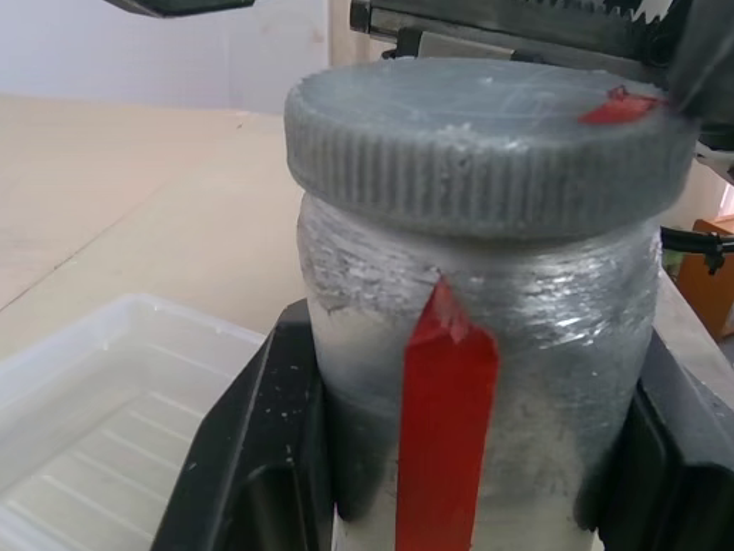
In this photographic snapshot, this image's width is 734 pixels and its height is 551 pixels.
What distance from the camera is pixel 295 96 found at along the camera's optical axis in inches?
2.49

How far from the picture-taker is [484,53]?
0.335ft

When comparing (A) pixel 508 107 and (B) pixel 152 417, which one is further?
(B) pixel 152 417

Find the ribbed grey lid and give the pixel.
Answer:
(488,144)

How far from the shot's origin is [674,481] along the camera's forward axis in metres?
0.059

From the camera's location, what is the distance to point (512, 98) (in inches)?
2.45

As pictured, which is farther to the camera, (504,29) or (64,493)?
(64,493)

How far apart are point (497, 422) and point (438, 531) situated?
17mm

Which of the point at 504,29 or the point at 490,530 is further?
the point at 504,29

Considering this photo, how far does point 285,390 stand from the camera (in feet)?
0.223

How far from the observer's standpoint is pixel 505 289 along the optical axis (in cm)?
5.5

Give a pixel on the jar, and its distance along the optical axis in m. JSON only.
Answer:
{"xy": [509, 342], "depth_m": 0.057}

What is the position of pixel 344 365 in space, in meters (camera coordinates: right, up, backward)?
(-0.002, -0.010, -0.065)

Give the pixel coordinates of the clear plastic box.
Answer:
[68,456]

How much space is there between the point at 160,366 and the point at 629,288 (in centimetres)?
26.5

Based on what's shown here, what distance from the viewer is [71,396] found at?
0.265m

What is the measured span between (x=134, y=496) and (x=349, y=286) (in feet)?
0.668

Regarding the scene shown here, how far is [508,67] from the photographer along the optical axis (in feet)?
0.279

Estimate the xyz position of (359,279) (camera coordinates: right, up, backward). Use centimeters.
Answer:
(-0.1, 0.0, -6.0)

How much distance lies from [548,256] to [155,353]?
0.272 m
